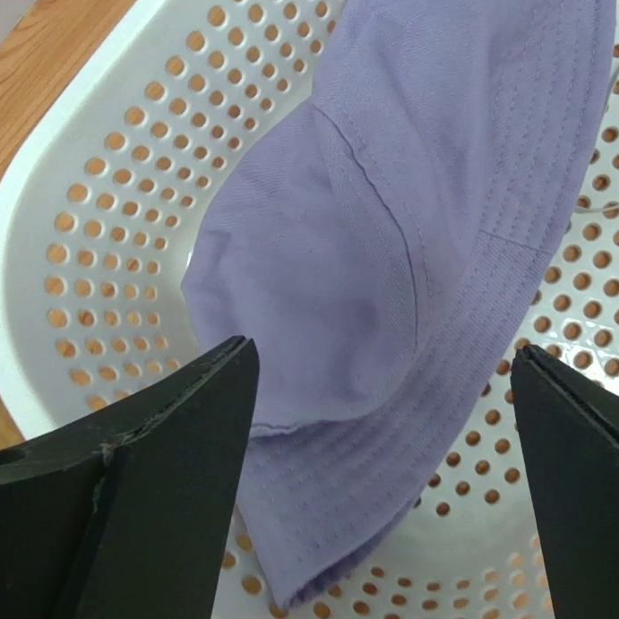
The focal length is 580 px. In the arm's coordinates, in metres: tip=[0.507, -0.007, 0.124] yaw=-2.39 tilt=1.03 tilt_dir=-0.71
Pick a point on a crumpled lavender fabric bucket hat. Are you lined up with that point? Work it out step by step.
Crumpled lavender fabric bucket hat: at (411, 244)
Spot straight below the gripper: (404, 363)
Offset right in the picture ≈ 0.005 m
Offset up in the picture ≈ 0.036 m
Picture right, in the arm's axes = (cos(yaw), sin(yaw)) = (cos(-2.39), sin(-2.39)) = (-0.731, -0.683)
Picture up, in the arm's axes = (-sin(yaw), cos(yaw)) = (0.683, -0.731)
Move = offset right · picture right + offset up · picture up = 0.005 · (-0.731, -0.683) + 0.036 · (0.683, -0.731) = (0.021, -0.030) m
Target = tip + move = (0.507, -0.007) + (0.021, -0.030) = (0.528, -0.037) m
Length of the move = √(0.021² + (-0.030)²) = 0.037 m
Lined up (within 0.02 m)? 0.037 ≥ 0.02, so no
